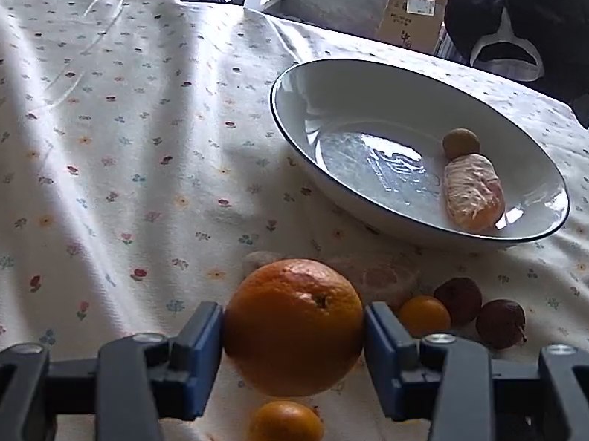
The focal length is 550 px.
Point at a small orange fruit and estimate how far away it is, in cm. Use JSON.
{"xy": [283, 429], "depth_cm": 17.9}
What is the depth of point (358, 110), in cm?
40.0
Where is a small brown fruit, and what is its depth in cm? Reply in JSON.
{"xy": [502, 318], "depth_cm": 25.0}
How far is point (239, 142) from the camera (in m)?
0.350
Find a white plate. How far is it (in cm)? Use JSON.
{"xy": [366, 125], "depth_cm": 39.6}
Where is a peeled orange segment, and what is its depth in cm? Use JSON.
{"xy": [473, 194], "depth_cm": 33.3}
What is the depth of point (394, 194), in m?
0.342
